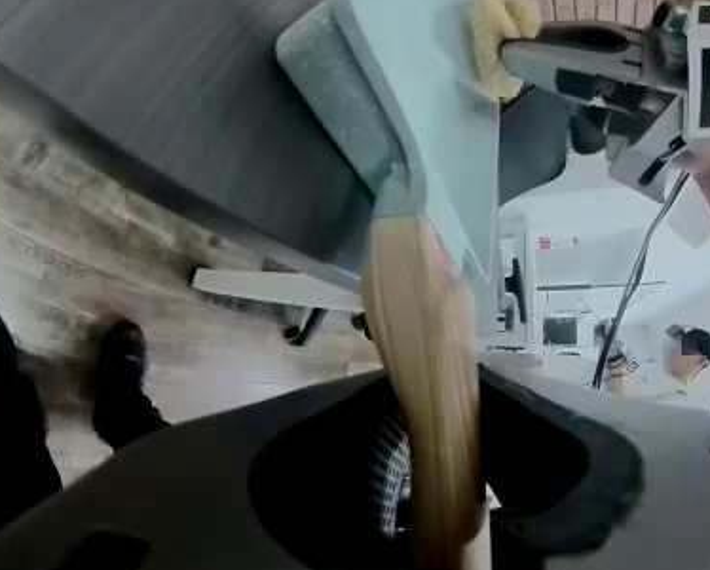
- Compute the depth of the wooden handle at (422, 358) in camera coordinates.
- 8.0 cm
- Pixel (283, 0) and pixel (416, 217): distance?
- 8.6 cm
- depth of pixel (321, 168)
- 9.3 cm
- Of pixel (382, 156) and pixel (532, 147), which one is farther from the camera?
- pixel (532, 147)
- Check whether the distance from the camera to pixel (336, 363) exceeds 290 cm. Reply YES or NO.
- NO
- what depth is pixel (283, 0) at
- 6.8 cm
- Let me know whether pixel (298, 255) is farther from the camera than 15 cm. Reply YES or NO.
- NO
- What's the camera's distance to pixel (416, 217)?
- 8.6 cm
